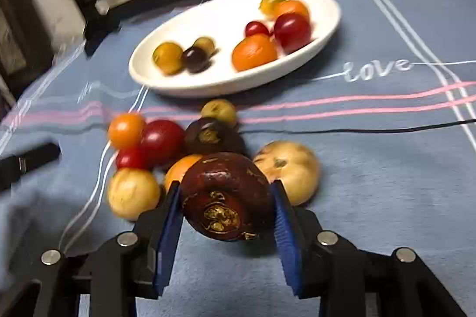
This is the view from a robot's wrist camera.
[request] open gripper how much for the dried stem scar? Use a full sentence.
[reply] A grasp on the dried stem scar requires a jaw opening of about 15 millimeters.
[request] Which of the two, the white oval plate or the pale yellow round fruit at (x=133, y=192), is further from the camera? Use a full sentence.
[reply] When the white oval plate and the pale yellow round fruit at (x=133, y=192) are compared by camera distance, the farther is the white oval plate.
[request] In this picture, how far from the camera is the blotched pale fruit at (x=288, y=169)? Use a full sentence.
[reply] From the lens, the blotched pale fruit at (x=288, y=169) is about 141 millimeters away.
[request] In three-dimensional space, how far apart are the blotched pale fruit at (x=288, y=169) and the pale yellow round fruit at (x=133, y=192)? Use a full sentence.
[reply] distance from the blotched pale fruit at (x=288, y=169) to the pale yellow round fruit at (x=133, y=192) is roughly 98 millimeters
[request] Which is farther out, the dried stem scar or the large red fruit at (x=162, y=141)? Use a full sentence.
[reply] Measured from the camera, the farther of the dried stem scar and the large red fruit at (x=162, y=141) is the large red fruit.
